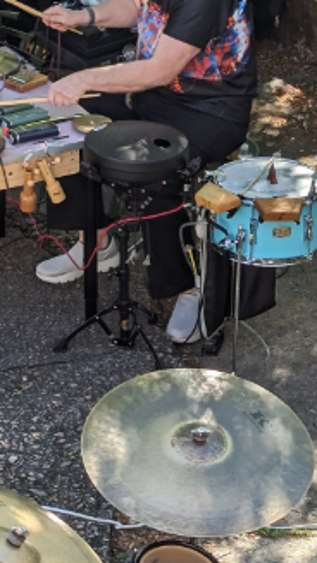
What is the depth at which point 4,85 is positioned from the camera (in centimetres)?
649

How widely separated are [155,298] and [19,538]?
285 cm

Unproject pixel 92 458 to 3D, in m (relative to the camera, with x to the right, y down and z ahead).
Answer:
(-0.19, 0.51, 4.34)

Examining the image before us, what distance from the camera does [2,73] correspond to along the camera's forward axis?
21.4ft

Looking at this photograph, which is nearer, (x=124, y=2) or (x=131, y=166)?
(x=131, y=166)

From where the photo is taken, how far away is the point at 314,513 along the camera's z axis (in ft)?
17.7

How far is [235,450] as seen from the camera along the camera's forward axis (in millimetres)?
4347

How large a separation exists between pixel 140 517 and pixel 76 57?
12.2 feet

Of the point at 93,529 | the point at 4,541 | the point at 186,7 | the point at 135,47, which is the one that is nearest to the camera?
the point at 4,541

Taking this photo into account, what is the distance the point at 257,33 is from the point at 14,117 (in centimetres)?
276

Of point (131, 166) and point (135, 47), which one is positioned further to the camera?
point (135, 47)

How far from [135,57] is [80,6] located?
27.0 inches

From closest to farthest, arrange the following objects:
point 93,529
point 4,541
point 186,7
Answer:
1. point 4,541
2. point 93,529
3. point 186,7

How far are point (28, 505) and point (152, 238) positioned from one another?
2429 millimetres

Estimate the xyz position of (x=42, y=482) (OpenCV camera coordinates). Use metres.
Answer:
(-0.42, 0.73, 5.46)

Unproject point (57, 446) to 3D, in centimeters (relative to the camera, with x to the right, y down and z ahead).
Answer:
(-37, 61, 563)

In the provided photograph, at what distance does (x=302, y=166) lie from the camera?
5.98 meters

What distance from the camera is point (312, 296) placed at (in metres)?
6.58

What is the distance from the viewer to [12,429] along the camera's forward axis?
5724 mm

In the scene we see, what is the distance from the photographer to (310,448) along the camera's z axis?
4.38m

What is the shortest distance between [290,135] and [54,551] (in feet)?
14.3

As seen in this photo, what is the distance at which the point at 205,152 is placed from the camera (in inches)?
251
